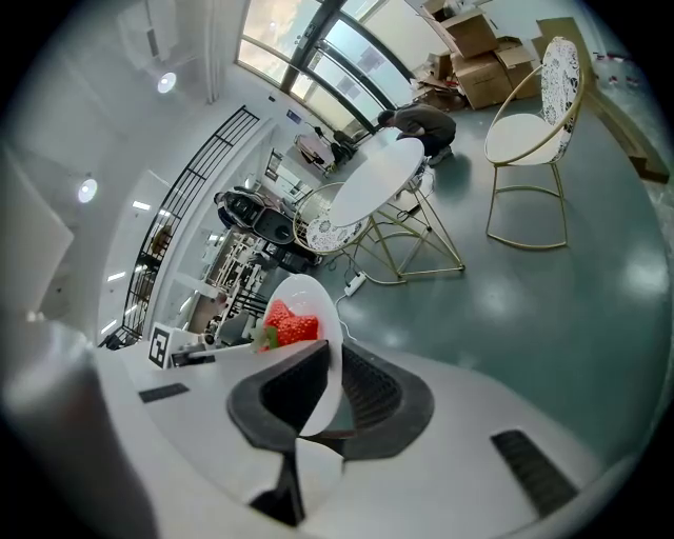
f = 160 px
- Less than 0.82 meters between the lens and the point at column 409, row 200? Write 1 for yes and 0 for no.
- 0
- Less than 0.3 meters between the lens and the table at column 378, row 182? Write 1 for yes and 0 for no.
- 0
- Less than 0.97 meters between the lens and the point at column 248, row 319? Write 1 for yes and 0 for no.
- 0
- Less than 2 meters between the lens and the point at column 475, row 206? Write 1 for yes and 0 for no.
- 1
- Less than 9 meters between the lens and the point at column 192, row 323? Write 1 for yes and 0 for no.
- 1
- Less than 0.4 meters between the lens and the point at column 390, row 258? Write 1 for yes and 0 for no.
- 0
